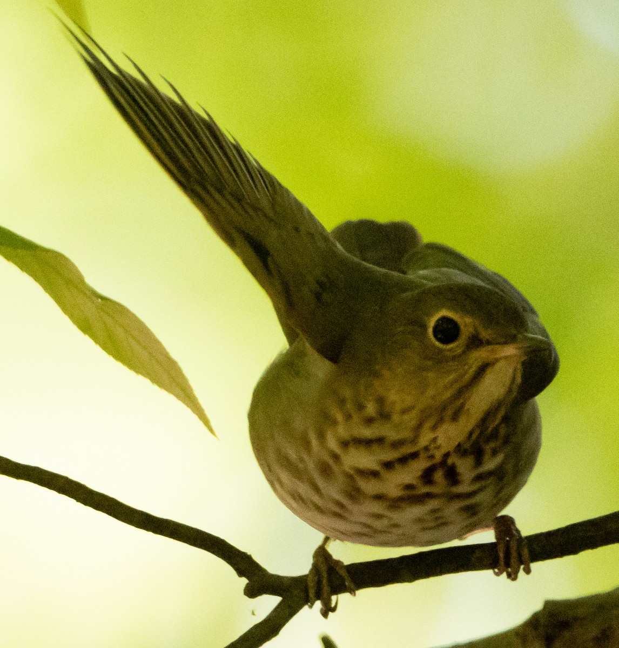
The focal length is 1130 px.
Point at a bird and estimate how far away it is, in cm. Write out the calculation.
Position in the image: (365, 352)
Edge pixels: (65, 25), (528, 569)
Apparent size = sqrt((528 - 65)^2 + (569 - 25)^2) = 714 px
Actual size: about 14.5 cm
Distance = focal length * actual size / apparent size = 1130 * 14.5 / 714 = 22.9 cm
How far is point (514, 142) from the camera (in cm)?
32.3
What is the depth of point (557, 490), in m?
0.329
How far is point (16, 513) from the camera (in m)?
0.311
